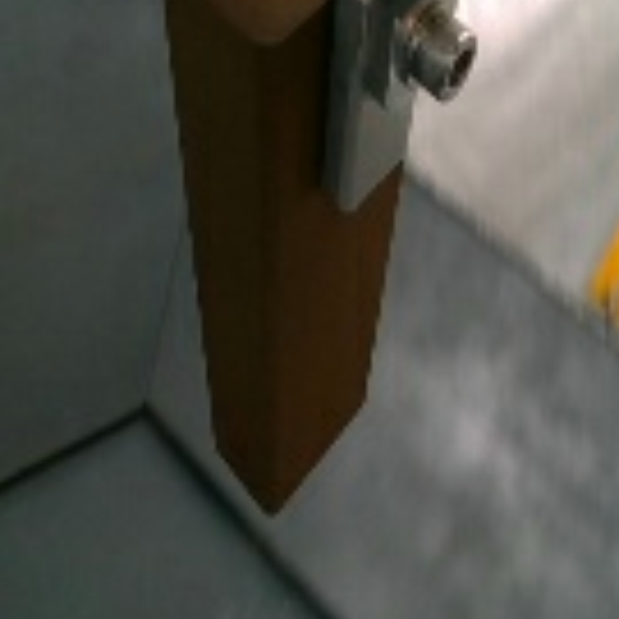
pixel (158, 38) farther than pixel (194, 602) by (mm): 104
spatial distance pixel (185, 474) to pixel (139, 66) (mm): 194
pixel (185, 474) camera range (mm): 421
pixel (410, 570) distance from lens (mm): 393
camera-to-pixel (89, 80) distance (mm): 410
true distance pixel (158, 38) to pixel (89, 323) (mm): 158
